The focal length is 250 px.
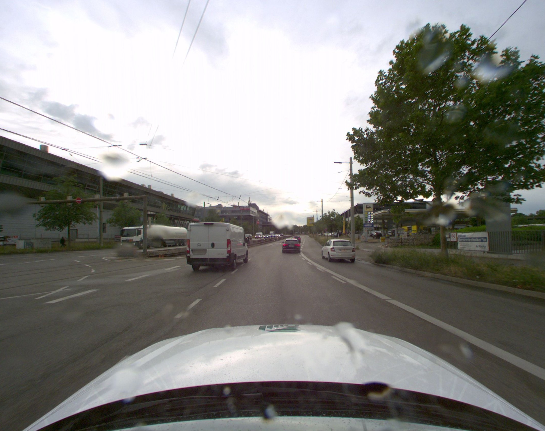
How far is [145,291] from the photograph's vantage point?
7.25 metres

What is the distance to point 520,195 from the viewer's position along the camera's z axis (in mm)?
9149

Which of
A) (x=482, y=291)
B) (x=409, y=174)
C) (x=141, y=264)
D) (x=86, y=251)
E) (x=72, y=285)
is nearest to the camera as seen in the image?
(x=482, y=291)

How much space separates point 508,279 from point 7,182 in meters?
56.4

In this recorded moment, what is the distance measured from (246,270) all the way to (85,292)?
256 inches

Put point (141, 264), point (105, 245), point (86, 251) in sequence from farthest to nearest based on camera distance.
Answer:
1. point (105, 245)
2. point (86, 251)
3. point (141, 264)

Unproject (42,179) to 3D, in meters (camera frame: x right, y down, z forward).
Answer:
(-39.24, -6.02, 43.10)

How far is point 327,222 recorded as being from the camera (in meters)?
42.3

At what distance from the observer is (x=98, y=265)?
52.2ft

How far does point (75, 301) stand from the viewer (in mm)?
6181

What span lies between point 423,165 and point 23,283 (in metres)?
16.3

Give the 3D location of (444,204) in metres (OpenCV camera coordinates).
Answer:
(8.11, -0.47, 11.60)

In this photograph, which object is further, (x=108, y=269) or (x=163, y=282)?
(x=108, y=269)

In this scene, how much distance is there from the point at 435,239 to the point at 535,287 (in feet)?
102

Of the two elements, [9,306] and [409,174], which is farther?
[409,174]

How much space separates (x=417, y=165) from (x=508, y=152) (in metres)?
2.90

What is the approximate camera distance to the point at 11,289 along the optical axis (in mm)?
8462

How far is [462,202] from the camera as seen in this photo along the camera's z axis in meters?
9.42

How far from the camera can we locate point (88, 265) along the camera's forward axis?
1560 cm

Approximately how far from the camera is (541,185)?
8631 mm

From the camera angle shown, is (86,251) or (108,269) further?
(86,251)

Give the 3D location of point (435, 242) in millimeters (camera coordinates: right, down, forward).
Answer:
(22166, 3680, 33190)

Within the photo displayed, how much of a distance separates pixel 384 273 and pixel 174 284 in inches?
356
